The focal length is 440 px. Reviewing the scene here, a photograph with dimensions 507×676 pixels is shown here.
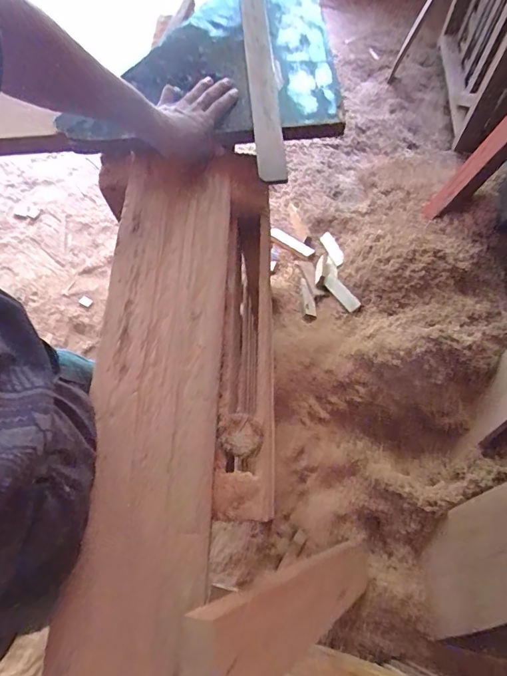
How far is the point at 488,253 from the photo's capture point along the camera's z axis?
1004mm

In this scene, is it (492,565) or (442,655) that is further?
(442,655)

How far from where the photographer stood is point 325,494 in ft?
3.356

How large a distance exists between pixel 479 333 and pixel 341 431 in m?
0.379

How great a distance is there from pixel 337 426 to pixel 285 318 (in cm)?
31.0

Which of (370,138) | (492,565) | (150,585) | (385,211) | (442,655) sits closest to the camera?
(150,585)

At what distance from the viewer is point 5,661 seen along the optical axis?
1013mm

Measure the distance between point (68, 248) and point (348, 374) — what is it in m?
1.002

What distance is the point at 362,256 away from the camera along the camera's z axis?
111.0 cm

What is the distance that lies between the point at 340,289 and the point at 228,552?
27.97 inches

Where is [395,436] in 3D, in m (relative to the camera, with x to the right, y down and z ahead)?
(0.327, 0.226, 1.007)

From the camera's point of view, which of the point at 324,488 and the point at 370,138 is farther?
the point at 370,138

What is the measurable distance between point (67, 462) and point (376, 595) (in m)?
0.801

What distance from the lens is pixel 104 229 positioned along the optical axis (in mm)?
1441

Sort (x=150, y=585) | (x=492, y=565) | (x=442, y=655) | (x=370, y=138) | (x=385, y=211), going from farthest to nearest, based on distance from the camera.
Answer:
(x=370, y=138) → (x=385, y=211) → (x=442, y=655) → (x=492, y=565) → (x=150, y=585)

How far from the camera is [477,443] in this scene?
92.4 cm

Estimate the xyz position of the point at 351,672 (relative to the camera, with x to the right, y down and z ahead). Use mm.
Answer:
(171, 583, 763)

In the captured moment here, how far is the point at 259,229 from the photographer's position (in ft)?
2.239

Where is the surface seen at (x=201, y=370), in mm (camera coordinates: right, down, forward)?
(-63, 39, 532)

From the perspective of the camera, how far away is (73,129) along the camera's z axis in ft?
2.057

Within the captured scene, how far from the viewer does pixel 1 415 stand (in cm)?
30.6

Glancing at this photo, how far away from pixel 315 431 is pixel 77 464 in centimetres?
73.7

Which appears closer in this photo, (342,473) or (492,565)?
(492,565)
